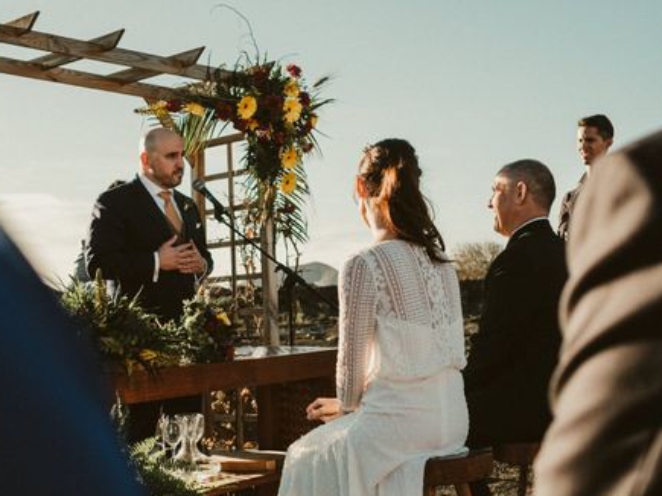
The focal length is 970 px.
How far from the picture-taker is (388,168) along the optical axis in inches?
159

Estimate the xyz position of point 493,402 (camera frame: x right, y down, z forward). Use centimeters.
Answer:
(77, 73, 460)

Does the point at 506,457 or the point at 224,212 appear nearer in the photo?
the point at 506,457

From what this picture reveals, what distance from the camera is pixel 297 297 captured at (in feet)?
40.4

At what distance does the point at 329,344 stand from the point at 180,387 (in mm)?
6556

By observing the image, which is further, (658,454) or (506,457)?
(506,457)

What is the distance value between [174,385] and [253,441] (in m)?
3.89

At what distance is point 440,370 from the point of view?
401 cm

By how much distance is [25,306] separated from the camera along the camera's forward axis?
48 cm

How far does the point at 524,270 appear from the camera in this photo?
460 cm

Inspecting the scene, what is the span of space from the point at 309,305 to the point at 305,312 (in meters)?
0.22

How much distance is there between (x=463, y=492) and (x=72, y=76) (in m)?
6.29

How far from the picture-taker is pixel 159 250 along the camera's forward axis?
18.5 feet

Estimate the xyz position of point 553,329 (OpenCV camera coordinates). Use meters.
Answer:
(1.04, 0.38, 4.58)

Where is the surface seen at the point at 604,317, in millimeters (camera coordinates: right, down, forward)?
(264, 67, 942)

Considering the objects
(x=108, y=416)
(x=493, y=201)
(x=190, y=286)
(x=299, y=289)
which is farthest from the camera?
(x=299, y=289)

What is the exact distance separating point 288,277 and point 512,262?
2523mm

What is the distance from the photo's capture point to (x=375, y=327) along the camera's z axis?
3.93 meters

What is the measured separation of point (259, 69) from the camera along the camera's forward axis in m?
7.44

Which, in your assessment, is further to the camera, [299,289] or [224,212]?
[299,289]

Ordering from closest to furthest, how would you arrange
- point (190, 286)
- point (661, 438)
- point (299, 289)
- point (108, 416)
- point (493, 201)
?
point (108, 416) < point (661, 438) < point (493, 201) < point (190, 286) < point (299, 289)

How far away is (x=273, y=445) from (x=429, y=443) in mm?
2745

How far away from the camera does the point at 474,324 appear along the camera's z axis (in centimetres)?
1305
